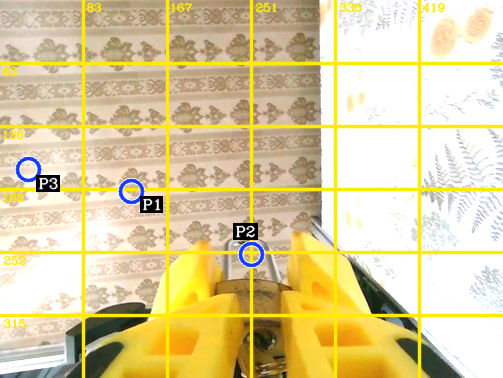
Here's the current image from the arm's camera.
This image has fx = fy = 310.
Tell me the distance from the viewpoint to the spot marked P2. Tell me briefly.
About 79.1 centimetres from the camera.
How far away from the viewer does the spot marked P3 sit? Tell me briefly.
Looks like 68.3 centimetres.
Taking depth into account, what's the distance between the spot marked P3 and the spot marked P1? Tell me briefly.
roughly 22.8 centimetres
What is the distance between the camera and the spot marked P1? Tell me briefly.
Close to 72.3 centimetres.
